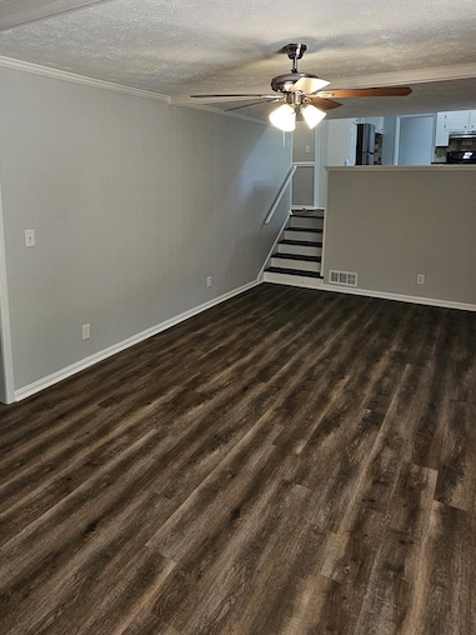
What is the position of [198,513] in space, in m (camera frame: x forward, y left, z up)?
(2.53, 0.22, -0.97)

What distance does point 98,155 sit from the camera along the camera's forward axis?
370cm

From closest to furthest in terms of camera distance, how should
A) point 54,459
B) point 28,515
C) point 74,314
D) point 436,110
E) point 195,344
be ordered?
1. point 28,515
2. point 54,459
3. point 74,314
4. point 195,344
5. point 436,110

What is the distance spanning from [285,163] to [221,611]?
21.3 feet

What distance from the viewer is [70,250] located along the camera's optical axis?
3.66 metres

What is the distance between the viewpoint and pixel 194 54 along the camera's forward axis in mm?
2773

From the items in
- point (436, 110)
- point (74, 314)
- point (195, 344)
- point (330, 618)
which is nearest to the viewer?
point (330, 618)

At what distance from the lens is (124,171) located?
401 cm

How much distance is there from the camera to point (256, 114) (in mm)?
5418

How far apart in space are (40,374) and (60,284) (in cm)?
73

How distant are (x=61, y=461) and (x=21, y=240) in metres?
1.57

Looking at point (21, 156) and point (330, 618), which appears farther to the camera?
point (21, 156)

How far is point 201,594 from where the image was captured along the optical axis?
2.11 metres

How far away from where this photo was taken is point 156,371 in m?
4.05

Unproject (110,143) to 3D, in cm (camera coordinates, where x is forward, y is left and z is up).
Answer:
(378, 114, 156)

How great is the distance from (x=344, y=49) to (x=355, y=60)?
37cm

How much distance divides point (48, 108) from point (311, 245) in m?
4.91

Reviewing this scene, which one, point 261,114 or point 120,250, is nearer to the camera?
point 120,250

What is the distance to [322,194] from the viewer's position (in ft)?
28.7

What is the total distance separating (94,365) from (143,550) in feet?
6.96

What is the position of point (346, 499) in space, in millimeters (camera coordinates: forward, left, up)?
(2685, -566, -934)

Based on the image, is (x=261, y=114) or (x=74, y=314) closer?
(x=74, y=314)

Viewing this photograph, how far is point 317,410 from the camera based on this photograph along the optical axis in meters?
3.56
